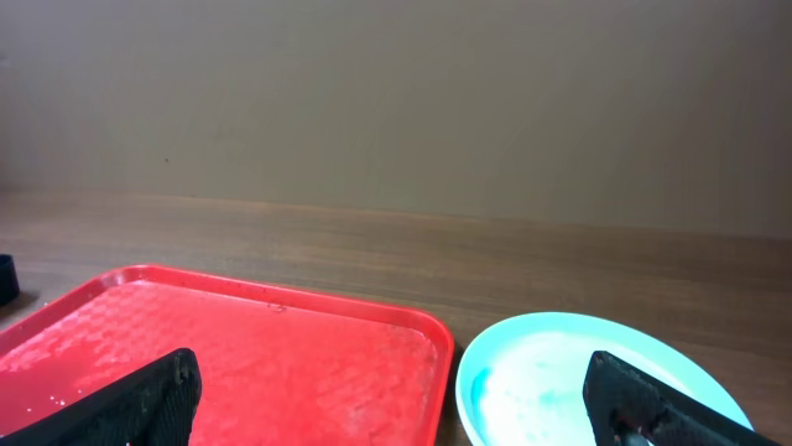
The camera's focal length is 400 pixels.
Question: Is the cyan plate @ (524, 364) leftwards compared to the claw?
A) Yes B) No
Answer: B)

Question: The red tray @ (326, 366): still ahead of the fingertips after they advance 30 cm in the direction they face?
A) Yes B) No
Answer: B)

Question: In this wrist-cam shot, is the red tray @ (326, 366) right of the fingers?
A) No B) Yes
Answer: A)

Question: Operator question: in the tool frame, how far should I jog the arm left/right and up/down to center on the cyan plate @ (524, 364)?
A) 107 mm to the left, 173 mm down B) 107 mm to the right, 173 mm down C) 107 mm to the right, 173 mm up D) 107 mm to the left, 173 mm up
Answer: B)

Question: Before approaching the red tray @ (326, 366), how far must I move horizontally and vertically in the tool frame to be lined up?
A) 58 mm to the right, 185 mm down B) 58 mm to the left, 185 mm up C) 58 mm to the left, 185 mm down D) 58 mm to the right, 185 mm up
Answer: C)

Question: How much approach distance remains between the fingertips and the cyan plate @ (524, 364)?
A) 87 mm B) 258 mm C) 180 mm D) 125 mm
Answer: C)

